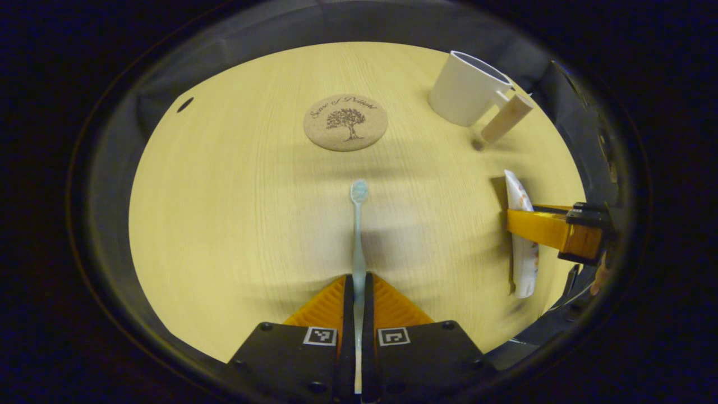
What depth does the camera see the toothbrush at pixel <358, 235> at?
Depth: 15.1 cm.
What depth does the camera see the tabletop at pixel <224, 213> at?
Depth: 15.1 cm.
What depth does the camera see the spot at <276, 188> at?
Depth: 15.9 cm.
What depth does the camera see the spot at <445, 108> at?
Depth: 17.1 cm.
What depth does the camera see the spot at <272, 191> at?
Depth: 15.8 cm.
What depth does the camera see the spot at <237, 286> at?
Depth: 13.7 cm.
